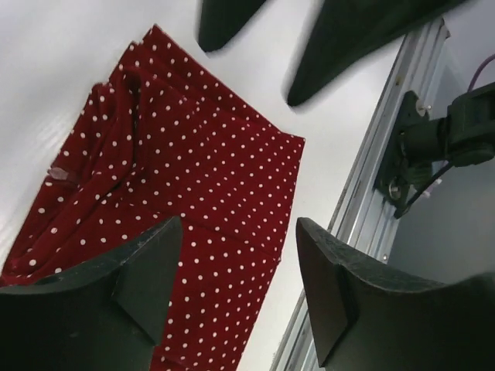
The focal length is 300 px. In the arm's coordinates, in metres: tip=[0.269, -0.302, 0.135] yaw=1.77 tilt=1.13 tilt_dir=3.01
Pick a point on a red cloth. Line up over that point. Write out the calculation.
Red cloth: pixel (164, 143)
Spot straight below the gripper: (162, 226)
Error right in the picture ≈ -0.003 m
Error up in the picture ≈ 0.068 m
Picture right, in the arm's axes = (cos(yaw), sin(yaw)) = (cos(1.77), sin(1.77)) = (-0.198, 0.980)
Picture up, in the arm's axes = (-sin(yaw), cos(yaw)) = (-0.980, -0.198)
Move = error right × picture right + error up × picture up = -0.003 × (-0.198, 0.980) + 0.068 × (-0.980, -0.198) = (-0.066, -0.016) m
Goal = tip + move = (0.269, -0.302) + (-0.066, -0.016) = (0.203, -0.318) m
Distance to move = √((-0.066)² + (-0.016)²) = 0.068 m
Lined up before the move (within 0.02 m)? 0.068 ≥ 0.02, so no
